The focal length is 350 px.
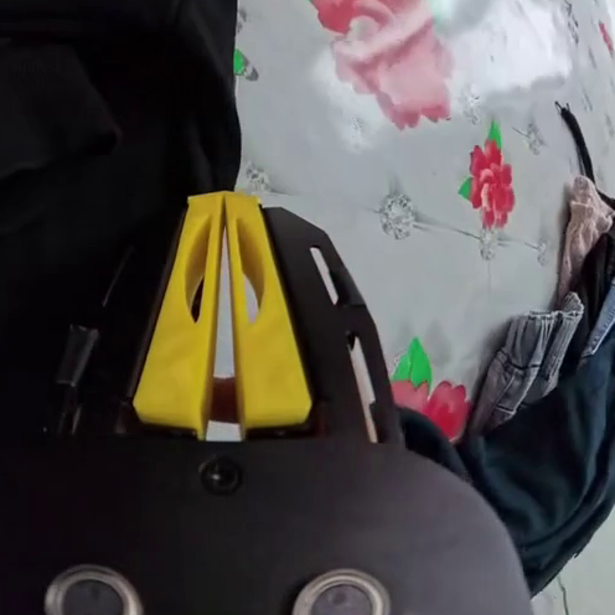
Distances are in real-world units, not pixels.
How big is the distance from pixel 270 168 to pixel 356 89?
79mm

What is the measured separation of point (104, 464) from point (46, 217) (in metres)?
0.127

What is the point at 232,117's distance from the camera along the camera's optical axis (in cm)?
13.3

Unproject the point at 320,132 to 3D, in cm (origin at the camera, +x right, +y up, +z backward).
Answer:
(1.1, 9.7, -18.3)

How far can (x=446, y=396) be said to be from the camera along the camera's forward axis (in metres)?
0.292

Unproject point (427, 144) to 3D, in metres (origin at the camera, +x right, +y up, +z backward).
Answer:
(0.089, 0.105, -0.223)

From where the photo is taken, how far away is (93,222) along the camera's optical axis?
0.132 metres

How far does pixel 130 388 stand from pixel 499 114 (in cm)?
33.2

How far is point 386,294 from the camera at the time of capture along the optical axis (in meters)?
0.232

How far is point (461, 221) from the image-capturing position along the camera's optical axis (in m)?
0.253

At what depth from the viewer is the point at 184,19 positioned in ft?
0.331

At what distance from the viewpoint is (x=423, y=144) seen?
0.221 meters

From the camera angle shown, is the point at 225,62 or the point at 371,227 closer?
the point at 225,62

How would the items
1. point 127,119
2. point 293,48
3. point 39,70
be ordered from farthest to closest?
point 293,48 > point 127,119 > point 39,70

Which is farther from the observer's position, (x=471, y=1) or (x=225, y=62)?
(x=471, y=1)

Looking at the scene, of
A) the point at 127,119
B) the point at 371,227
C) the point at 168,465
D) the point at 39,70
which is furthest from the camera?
the point at 371,227

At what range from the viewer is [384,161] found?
20.8 cm

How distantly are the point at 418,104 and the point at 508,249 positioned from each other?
0.155 metres

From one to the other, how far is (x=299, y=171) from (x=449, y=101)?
0.144 m

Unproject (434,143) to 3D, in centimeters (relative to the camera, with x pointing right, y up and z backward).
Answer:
(9.6, 10.7, -22.6)

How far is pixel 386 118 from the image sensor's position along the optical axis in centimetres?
20.2

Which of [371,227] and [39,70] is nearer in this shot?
[39,70]

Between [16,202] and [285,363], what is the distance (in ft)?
0.406
